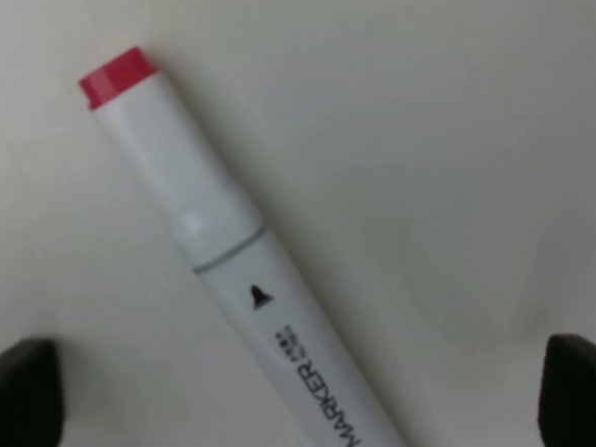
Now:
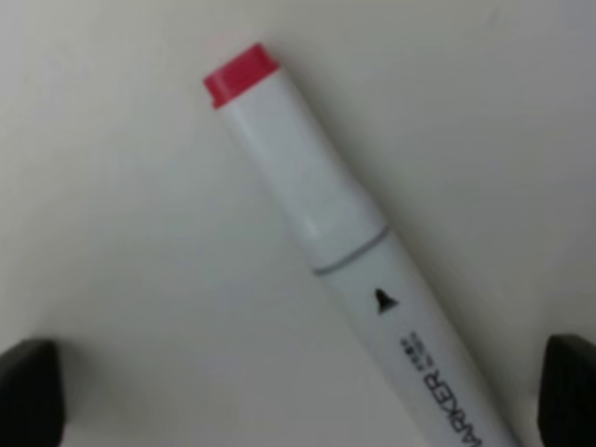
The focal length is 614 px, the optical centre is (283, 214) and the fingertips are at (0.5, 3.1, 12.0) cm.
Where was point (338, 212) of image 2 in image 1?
[213, 211]
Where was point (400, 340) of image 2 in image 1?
[275, 333]
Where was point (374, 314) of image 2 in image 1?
[249, 310]
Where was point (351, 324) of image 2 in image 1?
[230, 319]
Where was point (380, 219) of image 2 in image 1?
[256, 218]
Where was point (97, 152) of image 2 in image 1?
out of view
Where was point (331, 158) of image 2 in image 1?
[208, 159]
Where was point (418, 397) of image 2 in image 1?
[293, 387]
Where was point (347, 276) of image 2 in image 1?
[224, 273]
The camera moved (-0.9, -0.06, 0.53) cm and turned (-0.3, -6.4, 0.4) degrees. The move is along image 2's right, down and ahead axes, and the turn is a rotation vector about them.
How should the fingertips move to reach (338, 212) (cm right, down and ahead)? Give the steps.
In image 1: (213, 211)
Lens distortion: small
With the camera's turn undone = (213, 211) rotated by (0.3, 6.4, -0.4) degrees = (282, 208)
Disparity in x = 282 - 338 = -56 px
Pixels from centre = 282 - 283 = -1 px
Depth = (focal length · move right - pixels from centre · move ahead) / disparity = (614 · (-0.9) - (-1) · 0.53) / (-56) = (-552.6 - (-0.53)) / (-56) = -552.07 / (-56) = 9.9 cm
Right of the camera = (x - centre x) · depth / focal length = (338 - 283) · 9.9 / 614 = 0.9 cm
Down from the camera = (y - centre y) · depth / focal length = (212 - 214) · 9.9 / 614 = 0.0 cm
From the fingertips = (right, down, depth) - fingertips = (0.9, 0.0, 9.9) - (0.5, 3.1, 12.0) = (0.4, -3.1, -2.1) cm
Is that point where the fingertips would close? no
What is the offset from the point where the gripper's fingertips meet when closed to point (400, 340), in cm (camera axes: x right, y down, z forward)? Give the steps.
In image 1: (275, 333)
Lens distortion: small
With the camera's turn undone = (275, 333) rotated by (0.3, 6.4, -0.4) degrees = (345, 330)
Disparity in x = 345 - 400 = -55 px
Pixels from centre = 345 - 283 = 62 px
Depth = (focal length · move right - pixels from centre · move ahead) / disparity = (614 · (-0.9) - 62 · 0.53) / (-55) = (-552.6 - 32.86) / (-55) = -585.46 / (-55) = 10.6 cm
Right of the camera = (x - centre x) · depth / focal length = (400 - 283) · 10.6 / 614 = 2.0 cm
Down from the camera = (y - centre y) · depth / focal length = (340 - 214) · 10.6 / 614 = 2.2 cm
From the fingertips = (right, down, depth) - fingertips = (2.0, 2.2, 10.6) - (0.5, 3.1, 12.0) = (1.5, -0.9, -1.4) cm
Is that point where the fingertips would close? maybe
